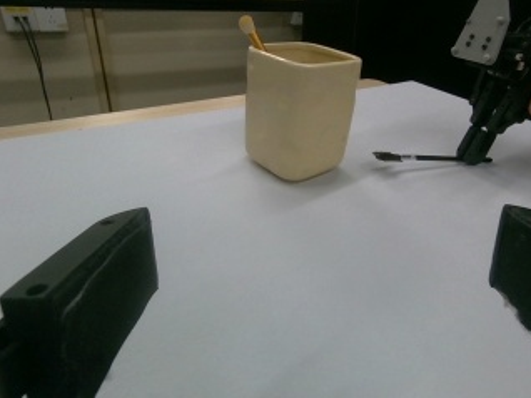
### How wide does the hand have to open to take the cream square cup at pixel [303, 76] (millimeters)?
Approximately 97 millimeters.

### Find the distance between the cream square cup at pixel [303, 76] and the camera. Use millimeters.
284 millimeters, roughly.

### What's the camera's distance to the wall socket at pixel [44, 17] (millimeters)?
Estimated at 1137 millimeters.

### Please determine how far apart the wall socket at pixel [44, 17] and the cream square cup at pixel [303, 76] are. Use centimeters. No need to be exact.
roughly 125 centimeters

